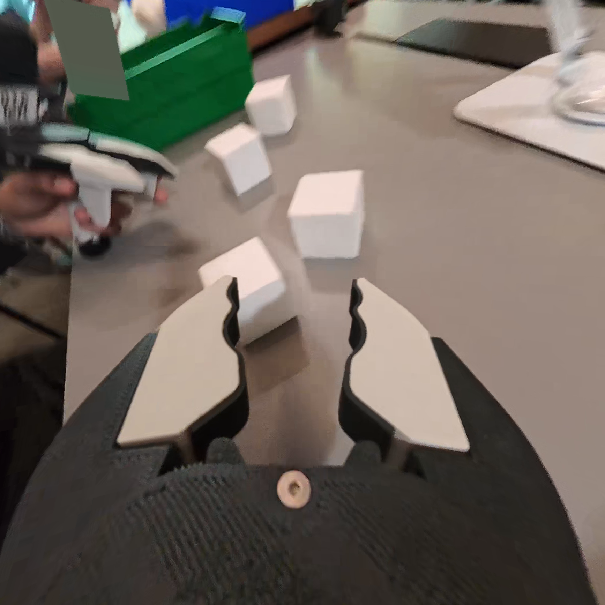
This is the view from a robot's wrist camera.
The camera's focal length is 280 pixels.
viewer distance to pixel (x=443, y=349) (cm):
9.0
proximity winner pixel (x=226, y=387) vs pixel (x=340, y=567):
pixel (x=340, y=567)
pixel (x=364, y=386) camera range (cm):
7.6
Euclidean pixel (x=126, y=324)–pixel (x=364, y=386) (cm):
25.7
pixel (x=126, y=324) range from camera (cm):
25.8
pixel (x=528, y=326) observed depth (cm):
17.8
